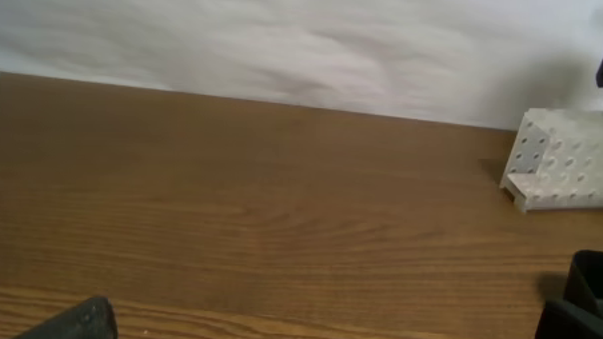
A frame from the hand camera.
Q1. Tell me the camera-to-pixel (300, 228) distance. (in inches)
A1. 16

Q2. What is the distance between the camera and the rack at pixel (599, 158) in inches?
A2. 17

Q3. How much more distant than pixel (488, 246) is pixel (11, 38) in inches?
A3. 10

